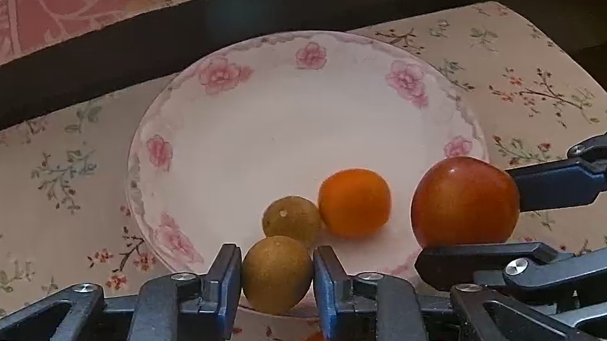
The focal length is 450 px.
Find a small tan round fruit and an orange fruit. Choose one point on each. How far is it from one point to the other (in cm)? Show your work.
Small tan round fruit: pixel (276, 268), depth ~ 13.9 cm
Orange fruit: pixel (353, 198), depth ~ 19.8 cm
Gap in the image plane ~ 3.7 cm
Depth gap = 19.8 - 13.9 = 5.9 cm
Distance = sqrt(gap in the image plane**2 + depth gap**2) = sqrt(3.7**2 + 5.9**2) = 7.0 cm
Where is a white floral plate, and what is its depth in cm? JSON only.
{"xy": [266, 116], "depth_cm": 26.7}
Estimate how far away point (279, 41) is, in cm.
27.8
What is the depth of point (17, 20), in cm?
25.0
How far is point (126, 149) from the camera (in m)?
0.268
